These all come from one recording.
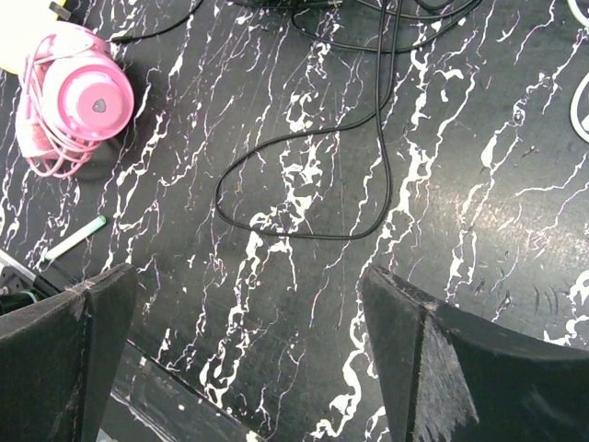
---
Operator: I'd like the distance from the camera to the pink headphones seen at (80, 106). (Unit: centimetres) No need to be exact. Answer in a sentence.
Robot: The pink headphones seen at (80, 106) have a depth from the camera of 45 cm.
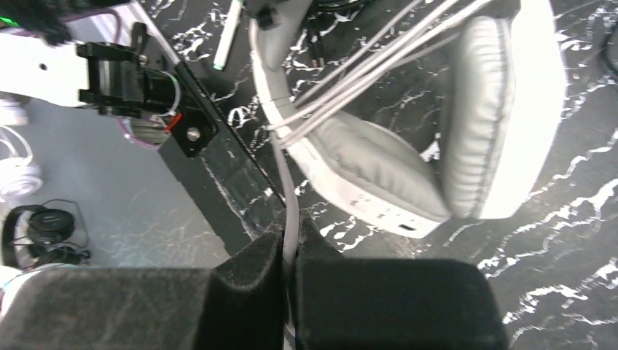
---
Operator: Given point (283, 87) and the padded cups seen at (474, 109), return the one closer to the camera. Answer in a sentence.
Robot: Between point (283, 87) and the padded cups seen at (474, 109), the one closer to the camera is the padded cups seen at (474, 109).
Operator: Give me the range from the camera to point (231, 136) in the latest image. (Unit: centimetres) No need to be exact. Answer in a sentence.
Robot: The range from the camera to point (231, 136) in the latest image is 45 cm.
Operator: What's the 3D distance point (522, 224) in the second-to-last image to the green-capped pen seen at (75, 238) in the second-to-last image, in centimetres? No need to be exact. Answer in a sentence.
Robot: Going straight from point (522, 224) in the second-to-last image to the green-capped pen seen at (75, 238) in the second-to-last image covers 53 cm.
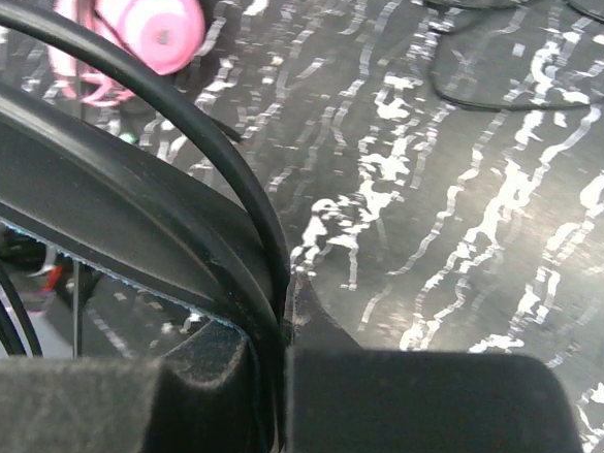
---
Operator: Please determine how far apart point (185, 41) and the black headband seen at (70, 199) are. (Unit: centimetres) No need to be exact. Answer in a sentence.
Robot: The direct distance between point (185, 41) and the black headband seen at (70, 199) works out to 44 cm.
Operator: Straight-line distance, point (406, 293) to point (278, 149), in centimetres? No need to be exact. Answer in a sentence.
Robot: Measured point to point, point (406, 293) and point (278, 149) are 19 cm apart.
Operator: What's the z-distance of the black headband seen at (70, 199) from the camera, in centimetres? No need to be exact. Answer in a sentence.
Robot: The black headband seen at (70, 199) appears at a camera distance of 8 cm.
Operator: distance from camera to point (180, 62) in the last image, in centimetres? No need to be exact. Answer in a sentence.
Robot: Point (180, 62) in the last image is at a depth of 48 cm.
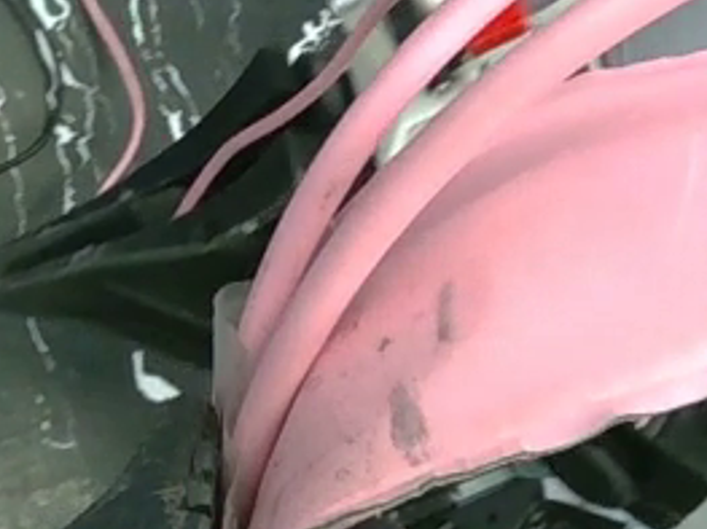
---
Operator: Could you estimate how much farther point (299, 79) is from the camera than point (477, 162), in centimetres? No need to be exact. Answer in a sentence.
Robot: The extra depth of point (299, 79) over point (477, 162) is 25 cm.
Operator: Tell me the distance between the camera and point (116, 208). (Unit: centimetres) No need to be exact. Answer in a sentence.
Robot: The distance from the camera to point (116, 208) is 38 cm.
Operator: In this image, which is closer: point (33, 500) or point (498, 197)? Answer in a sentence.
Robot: In the depth comparison of point (33, 500) and point (498, 197), the closer one is point (498, 197).
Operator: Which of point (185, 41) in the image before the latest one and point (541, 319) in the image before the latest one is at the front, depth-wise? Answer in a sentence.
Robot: Of point (185, 41) in the image before the latest one and point (541, 319) in the image before the latest one, the camera is closer to point (541, 319) in the image before the latest one.
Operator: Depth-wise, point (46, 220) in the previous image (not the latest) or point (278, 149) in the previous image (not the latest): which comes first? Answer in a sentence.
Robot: The nearer to the camera, of point (46, 220) in the previous image (not the latest) and point (278, 149) in the previous image (not the latest), is point (46, 220) in the previous image (not the latest).
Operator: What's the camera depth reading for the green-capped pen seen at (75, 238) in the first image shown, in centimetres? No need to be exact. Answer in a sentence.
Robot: The distance from the camera to the green-capped pen seen at (75, 238) in the first image shown comes out to 54 cm.
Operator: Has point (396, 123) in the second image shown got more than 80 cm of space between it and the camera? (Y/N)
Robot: N
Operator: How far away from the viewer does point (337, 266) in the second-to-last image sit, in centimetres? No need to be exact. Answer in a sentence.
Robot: From the lens, point (337, 266) in the second-to-last image is about 43 cm away.
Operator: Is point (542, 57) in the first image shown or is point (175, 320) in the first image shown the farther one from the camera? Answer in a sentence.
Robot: Out of point (542, 57) in the first image shown and point (175, 320) in the first image shown, the one further from the camera is point (175, 320) in the first image shown.
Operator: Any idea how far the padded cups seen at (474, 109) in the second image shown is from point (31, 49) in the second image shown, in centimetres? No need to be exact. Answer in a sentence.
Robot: The direct distance between the padded cups seen at (474, 109) in the second image shown and point (31, 49) in the second image shown works out to 38 cm.
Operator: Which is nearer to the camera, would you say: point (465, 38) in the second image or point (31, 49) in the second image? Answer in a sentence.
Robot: Of point (465, 38) in the second image and point (31, 49) in the second image, nearest the camera position is point (465, 38) in the second image.
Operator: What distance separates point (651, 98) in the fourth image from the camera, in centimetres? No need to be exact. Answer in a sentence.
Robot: Measured from the camera, point (651, 98) in the fourth image is 11 cm away.
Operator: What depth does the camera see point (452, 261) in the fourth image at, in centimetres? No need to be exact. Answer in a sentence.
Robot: Point (452, 261) in the fourth image sits 11 cm from the camera.
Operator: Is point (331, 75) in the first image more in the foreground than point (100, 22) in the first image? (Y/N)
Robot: Y
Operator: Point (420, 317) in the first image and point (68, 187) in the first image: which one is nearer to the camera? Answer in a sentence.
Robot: Comparing how far point (420, 317) in the first image and point (68, 187) in the first image are from the camera, the nearer is point (420, 317) in the first image.
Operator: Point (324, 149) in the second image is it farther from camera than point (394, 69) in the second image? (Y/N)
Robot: N
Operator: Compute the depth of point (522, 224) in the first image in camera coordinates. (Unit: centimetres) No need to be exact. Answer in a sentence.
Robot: Point (522, 224) in the first image lies at roughly 33 cm from the camera.
